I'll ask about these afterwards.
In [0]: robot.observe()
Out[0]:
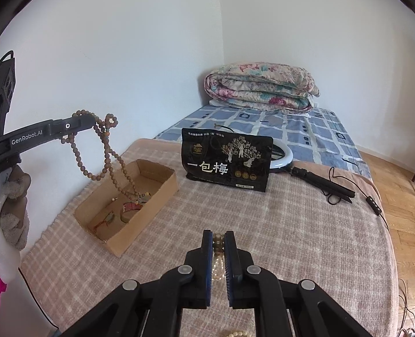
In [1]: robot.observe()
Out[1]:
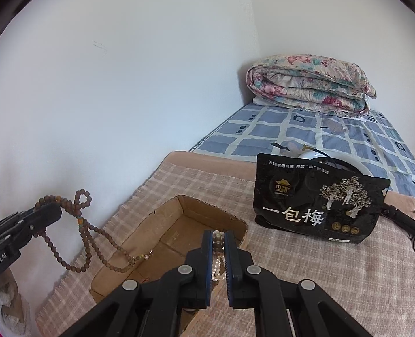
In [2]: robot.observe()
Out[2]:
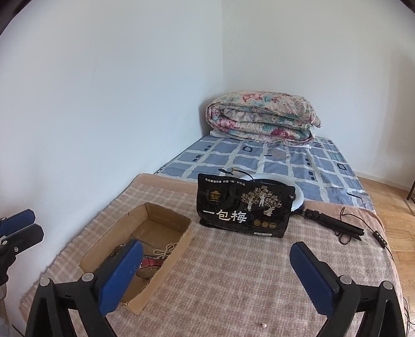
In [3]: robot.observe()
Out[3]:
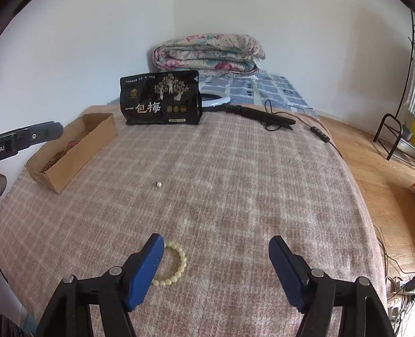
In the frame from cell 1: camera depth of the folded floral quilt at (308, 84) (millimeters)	761
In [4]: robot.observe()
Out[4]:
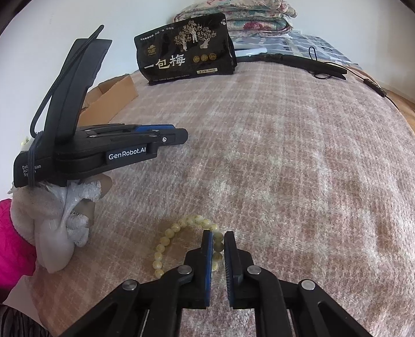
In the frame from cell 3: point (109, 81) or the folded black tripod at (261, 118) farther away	point (109, 81)
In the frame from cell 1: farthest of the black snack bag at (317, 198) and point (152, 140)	point (152, 140)
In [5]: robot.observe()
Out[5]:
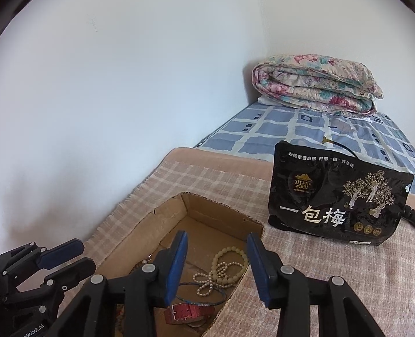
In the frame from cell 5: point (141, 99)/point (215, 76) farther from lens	point (215, 76)
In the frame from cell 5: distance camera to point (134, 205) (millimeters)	393
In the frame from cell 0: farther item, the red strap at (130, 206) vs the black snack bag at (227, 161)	black snack bag
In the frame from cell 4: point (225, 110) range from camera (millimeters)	249
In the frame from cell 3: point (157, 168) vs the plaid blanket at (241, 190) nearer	plaid blanket at (241, 190)
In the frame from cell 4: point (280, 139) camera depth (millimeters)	187
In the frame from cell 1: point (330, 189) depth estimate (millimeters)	228
